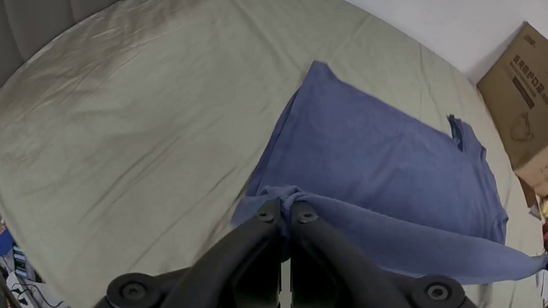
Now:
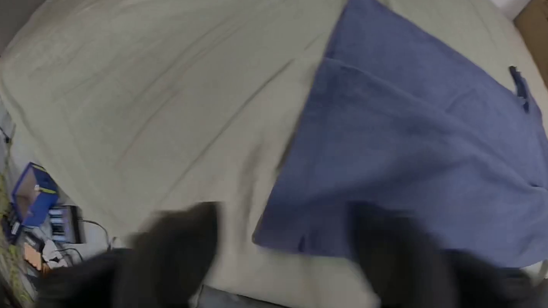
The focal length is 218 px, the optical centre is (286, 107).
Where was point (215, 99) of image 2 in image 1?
[141, 230]
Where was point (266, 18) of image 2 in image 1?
[190, 150]
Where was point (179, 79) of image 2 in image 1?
[115, 207]
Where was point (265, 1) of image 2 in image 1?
[193, 127]
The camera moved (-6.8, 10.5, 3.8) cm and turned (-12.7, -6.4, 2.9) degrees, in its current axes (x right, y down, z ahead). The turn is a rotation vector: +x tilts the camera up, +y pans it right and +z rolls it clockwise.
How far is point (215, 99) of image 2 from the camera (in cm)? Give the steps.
In image 1: (141, 230)
Lens distortion: too large to triangulate
Depth by eye ≈ 18.3 cm
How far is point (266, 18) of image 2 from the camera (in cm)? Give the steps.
In image 1: (190, 150)
Lens distortion: too large to triangulate
Depth by eye ≈ 24.0 cm
